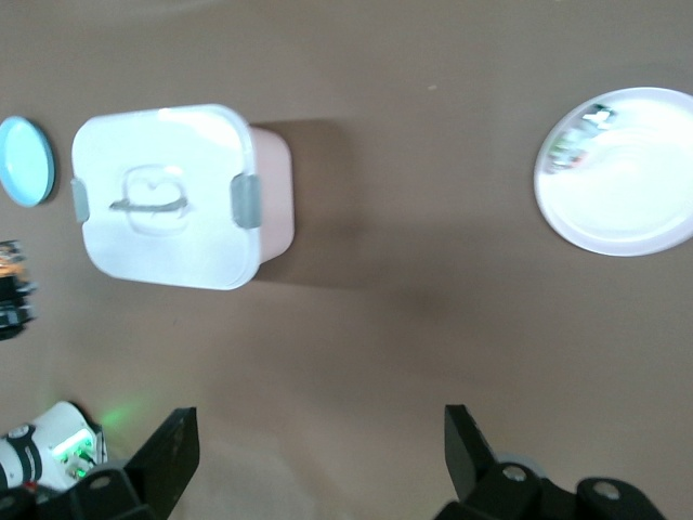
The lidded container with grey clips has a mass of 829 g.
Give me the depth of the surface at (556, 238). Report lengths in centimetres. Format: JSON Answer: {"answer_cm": 52.2}
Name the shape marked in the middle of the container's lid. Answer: There is a heart shape in the middle of the lid.
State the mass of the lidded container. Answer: 829 g
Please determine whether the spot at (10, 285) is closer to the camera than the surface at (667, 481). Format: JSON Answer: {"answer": true}
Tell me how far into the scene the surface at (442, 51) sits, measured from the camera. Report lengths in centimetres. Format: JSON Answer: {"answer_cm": 53.3}
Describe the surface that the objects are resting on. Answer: They are on a plain, smooth, brownish-grey surface.
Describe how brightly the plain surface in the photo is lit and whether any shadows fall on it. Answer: The surface is moderately lit, with soft shadows falling on it.
